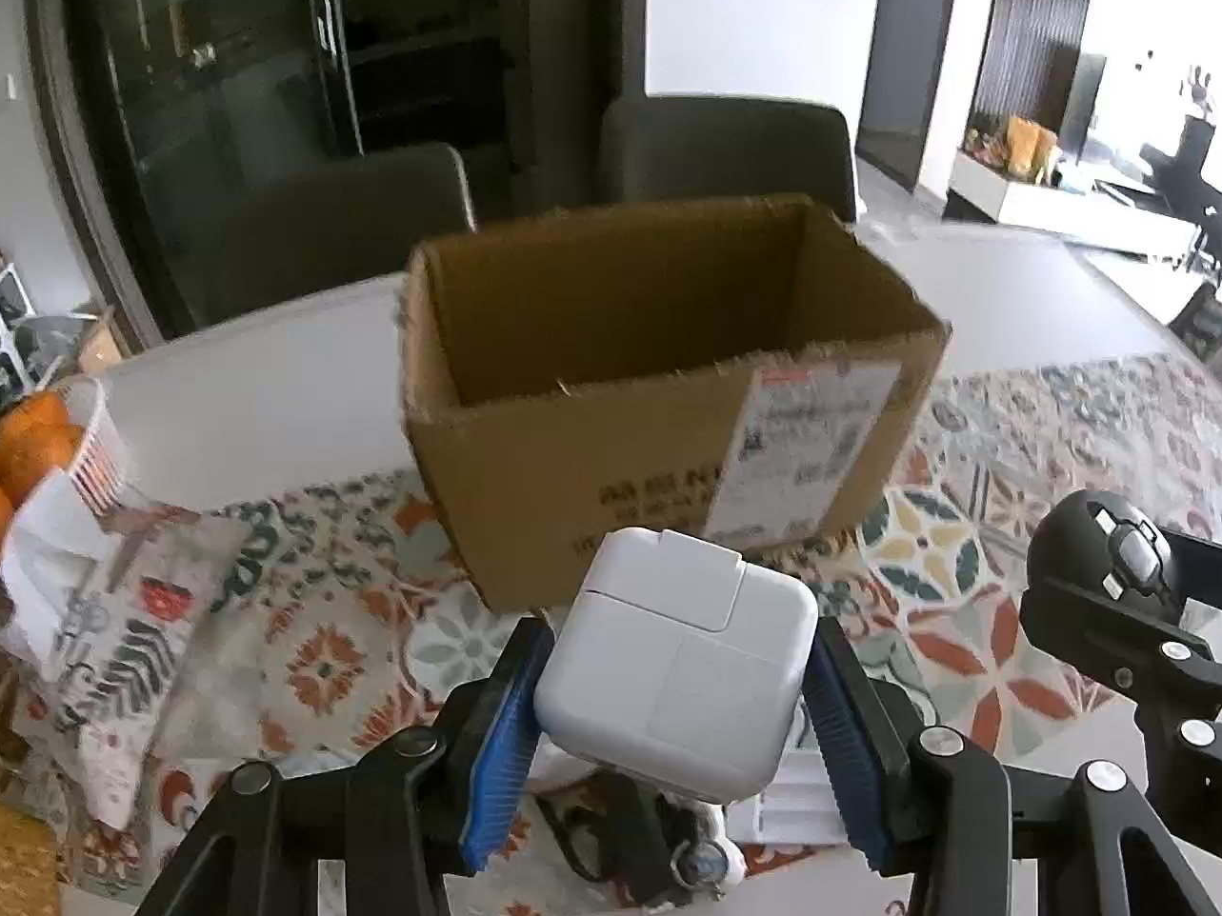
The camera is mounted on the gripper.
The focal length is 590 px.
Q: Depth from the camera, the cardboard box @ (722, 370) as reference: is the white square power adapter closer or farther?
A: Closer
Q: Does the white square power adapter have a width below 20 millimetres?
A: No
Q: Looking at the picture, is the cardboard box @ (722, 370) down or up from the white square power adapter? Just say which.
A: Up
